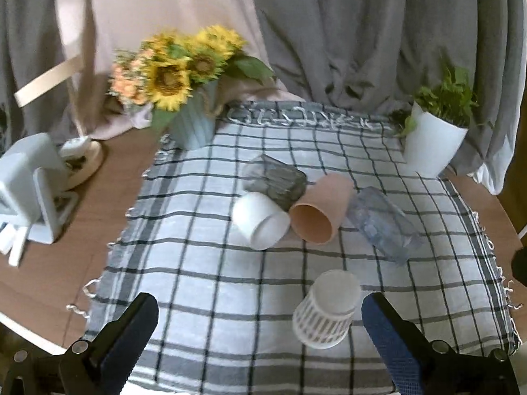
If a function returns true when its first argument is farther from the camera, does `check(the paper cup near (322, 319), the pink cup near (326, 213))` return true?
No
If pixel size alone were used to judge real size, would that method underestimate or overestimate the paper cup near (322, 319) relative to the pink cup near (326, 213)?
Overestimate
Of the left or right border of the picture, which does the white plant pot near (435, 141) sit nearer to?
Right
A scanner reads this picture one horizontal line at a time, beginning with the top line. Which of the paper cup near (322, 319) or the white cup near (257, 216) does it reach first?
The white cup
